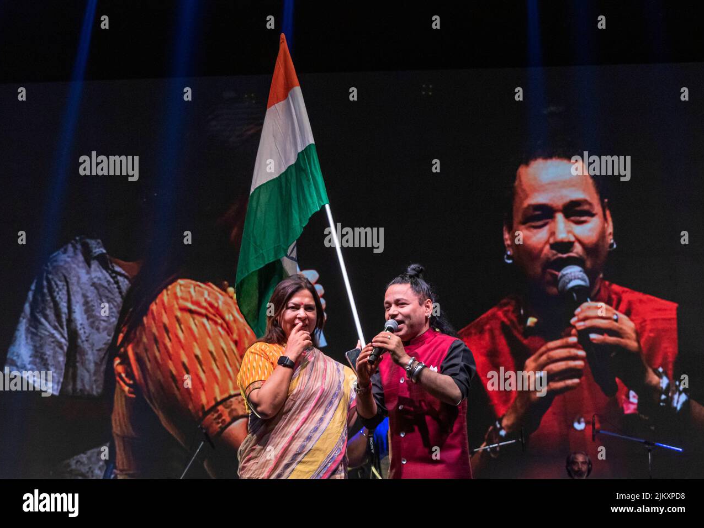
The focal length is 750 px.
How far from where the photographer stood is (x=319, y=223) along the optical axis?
4.97 meters

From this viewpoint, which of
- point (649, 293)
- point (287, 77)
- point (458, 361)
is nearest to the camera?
point (458, 361)

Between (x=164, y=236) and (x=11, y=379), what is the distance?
1.42 m

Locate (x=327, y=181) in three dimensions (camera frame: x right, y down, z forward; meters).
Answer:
(-0.16, -0.54, 4.97)

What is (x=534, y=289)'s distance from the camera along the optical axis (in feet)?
15.7

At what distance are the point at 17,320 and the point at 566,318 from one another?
12.0 ft

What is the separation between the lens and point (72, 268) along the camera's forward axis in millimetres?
5106

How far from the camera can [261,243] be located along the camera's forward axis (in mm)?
3683

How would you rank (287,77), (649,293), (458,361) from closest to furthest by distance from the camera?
(458,361) → (287,77) → (649,293)

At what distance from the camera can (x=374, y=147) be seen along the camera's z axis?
499cm

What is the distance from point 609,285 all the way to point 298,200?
2156 mm

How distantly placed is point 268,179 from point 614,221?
2.31 metres

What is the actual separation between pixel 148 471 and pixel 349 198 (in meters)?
2.20

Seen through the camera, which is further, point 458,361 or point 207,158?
point 207,158

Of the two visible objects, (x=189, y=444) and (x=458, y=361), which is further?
(x=189, y=444)

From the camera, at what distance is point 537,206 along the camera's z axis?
484 centimetres

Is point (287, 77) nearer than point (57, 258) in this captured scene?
Yes

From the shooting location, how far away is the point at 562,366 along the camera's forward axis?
472cm

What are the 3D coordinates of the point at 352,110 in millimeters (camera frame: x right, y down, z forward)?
(0, -1026, 5027)

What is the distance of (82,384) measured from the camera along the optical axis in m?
5.00

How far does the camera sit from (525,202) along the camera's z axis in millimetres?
4849

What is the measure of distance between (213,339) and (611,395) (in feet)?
8.41

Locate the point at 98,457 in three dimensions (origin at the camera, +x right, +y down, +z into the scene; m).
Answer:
(-1.68, 1.28, 4.97)
